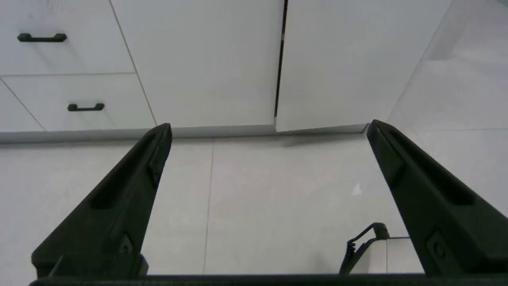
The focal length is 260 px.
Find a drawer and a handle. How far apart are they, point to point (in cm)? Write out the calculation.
Drawer: pixel (46, 92), depth ≈ 73.8 cm
Handle: pixel (25, 36), depth ≈ 60.5 cm
Gap in the image plane ≈ 11.7 cm
Depth gap = 73.8 − 60.5 = 13.3 cm
Total distance = √(gap in the image plane² + depth gap²) = √(11.7² + 13.3²) = 17.7 cm
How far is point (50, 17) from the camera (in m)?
0.587
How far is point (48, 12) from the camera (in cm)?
57.7
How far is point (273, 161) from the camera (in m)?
0.890
